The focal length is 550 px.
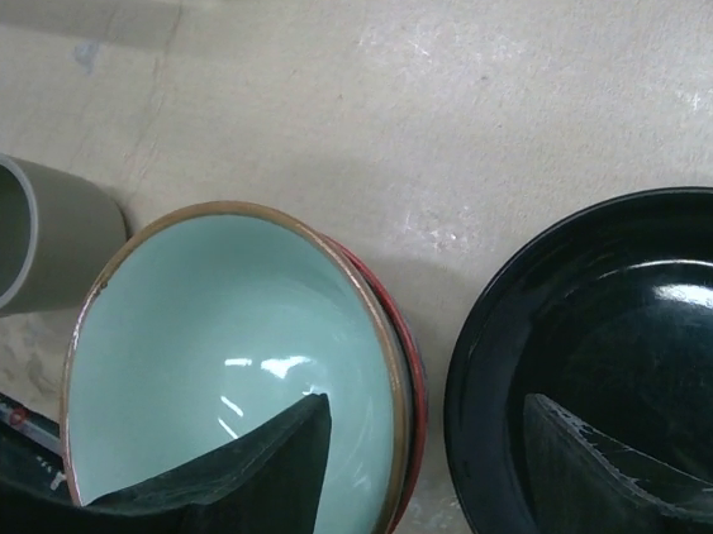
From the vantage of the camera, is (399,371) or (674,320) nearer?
(399,371)

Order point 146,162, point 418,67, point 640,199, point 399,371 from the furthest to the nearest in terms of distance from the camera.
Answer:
point 146,162, point 418,67, point 640,199, point 399,371

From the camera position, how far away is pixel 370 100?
8.97 inches

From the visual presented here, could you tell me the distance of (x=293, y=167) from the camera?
0.242 m

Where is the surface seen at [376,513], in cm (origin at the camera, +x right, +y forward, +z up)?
(0.5, 14.0, -6.3)

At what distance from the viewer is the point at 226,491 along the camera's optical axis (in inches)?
3.14

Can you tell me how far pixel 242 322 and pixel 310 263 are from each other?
0.141 feet

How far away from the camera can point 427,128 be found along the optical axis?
0.709 ft

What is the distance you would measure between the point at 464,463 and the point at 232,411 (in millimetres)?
83

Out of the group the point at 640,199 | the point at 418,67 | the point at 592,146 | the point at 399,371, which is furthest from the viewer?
the point at 418,67

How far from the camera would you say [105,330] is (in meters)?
0.188

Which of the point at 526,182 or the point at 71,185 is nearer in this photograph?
the point at 526,182

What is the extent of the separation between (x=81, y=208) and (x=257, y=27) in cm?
10.9

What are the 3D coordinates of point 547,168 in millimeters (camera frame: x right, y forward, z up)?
(70, 194, 36)

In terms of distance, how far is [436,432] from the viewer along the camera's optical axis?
0.676ft

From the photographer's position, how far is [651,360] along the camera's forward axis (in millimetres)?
171

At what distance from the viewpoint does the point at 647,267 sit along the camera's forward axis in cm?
17.3

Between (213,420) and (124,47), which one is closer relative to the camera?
(213,420)

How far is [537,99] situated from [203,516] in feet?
0.592

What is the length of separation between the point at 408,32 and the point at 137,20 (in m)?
0.145

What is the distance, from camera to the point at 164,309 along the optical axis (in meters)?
0.190

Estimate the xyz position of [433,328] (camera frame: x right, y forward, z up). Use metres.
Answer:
(0.030, 0.209, -0.024)

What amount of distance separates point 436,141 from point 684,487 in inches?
6.44
